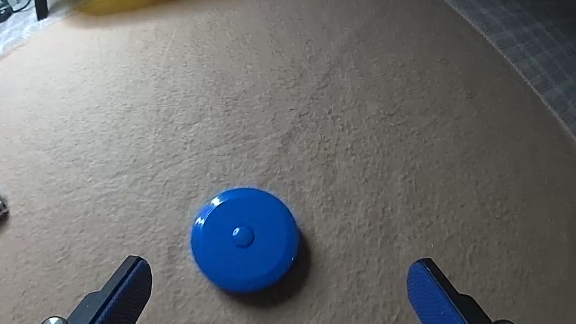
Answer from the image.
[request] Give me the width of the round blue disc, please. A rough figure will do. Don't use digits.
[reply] Five centimetres
